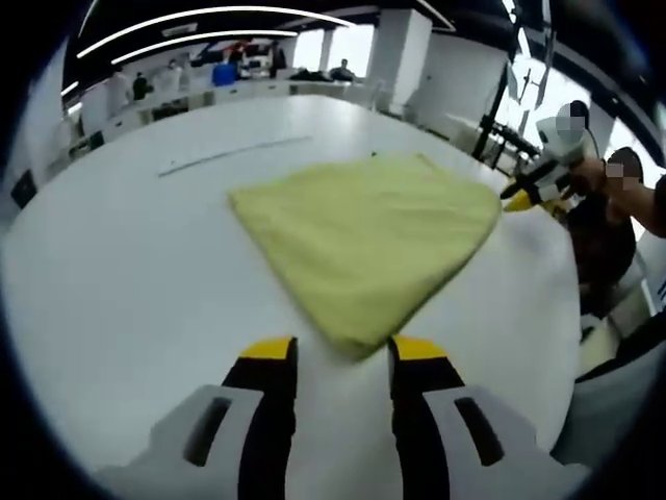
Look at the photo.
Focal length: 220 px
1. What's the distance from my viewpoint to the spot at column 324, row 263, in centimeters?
About 16.8 centimeters.
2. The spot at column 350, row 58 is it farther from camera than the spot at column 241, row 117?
Yep.
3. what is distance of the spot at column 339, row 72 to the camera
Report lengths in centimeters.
About 328.6 centimeters.
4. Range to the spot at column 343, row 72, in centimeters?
About 329.7 centimeters.
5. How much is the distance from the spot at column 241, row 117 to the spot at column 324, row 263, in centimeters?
About 54.0 centimeters.
